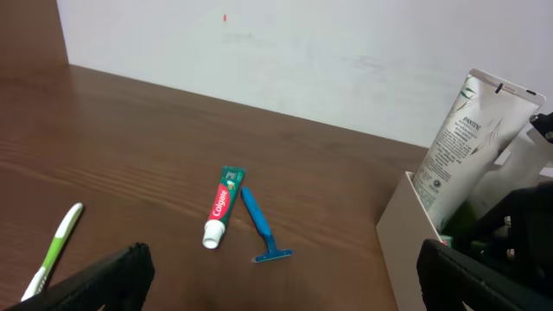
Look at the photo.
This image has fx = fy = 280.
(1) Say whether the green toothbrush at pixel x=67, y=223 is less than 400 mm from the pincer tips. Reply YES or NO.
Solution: YES
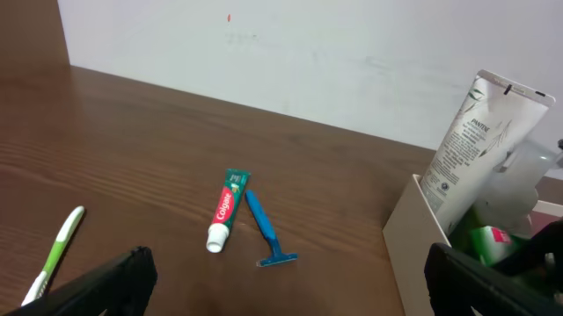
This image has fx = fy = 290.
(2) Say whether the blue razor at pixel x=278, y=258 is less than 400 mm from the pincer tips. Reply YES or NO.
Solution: YES
